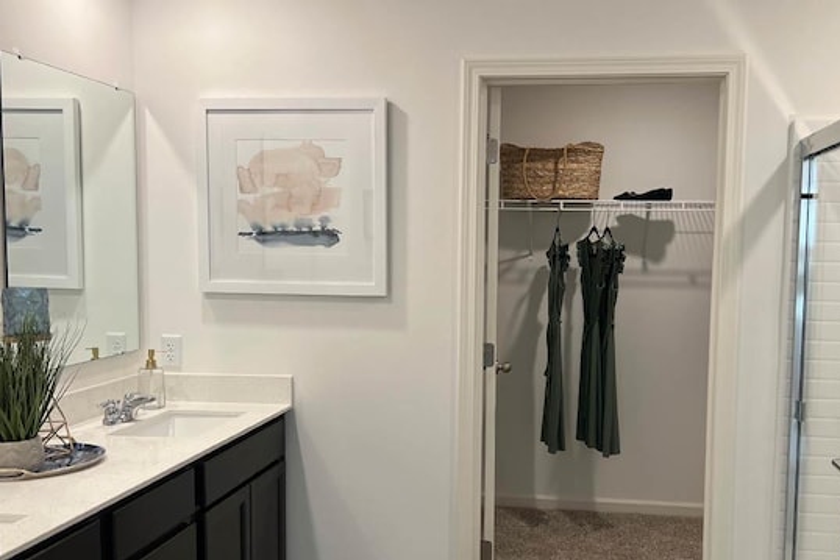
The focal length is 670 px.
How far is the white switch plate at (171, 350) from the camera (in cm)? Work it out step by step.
Edges: (171, 334), (170, 369)
True span: about 13.4 cm
Apparent span = sqrt((171 - 170)^2 + (369 - 334)^2) = 35 px
Distance = focal length * true span / apparent span = 670 * 13.4 / 35 = 256.5 cm
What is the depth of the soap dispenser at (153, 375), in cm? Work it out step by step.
Edges: (149, 348), (153, 409)
True span: about 22.1 cm
Apparent span = sqrt((153 - 149)^2 + (409 - 348)^2) = 61 px
Distance = focal length * true span / apparent span = 670 * 22.1 / 61 = 242.7 cm
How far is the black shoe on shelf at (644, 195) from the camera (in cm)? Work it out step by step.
Edges: (614, 196), (672, 196)
True span: about 29.7 cm
Apparent span = 672 - 614 = 58 px
Distance = focal length * true span / apparent span = 670 * 29.7 / 58 = 343.1 cm
